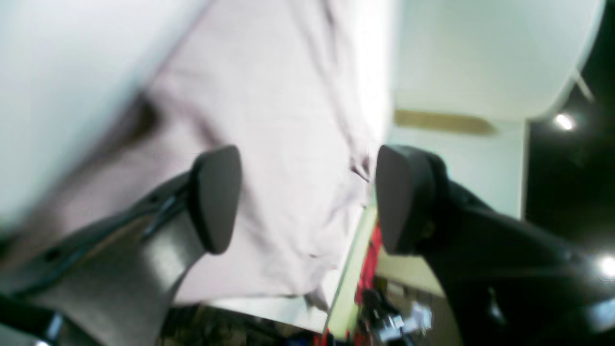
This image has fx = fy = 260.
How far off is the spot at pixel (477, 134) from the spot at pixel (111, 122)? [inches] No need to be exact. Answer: 44
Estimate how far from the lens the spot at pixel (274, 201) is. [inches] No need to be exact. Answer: 12
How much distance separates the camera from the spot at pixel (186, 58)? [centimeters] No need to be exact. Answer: 17
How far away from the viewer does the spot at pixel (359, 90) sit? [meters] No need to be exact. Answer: 0.48
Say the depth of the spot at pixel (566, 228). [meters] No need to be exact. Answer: 3.02
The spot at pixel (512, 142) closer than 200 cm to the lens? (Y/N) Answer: Y.
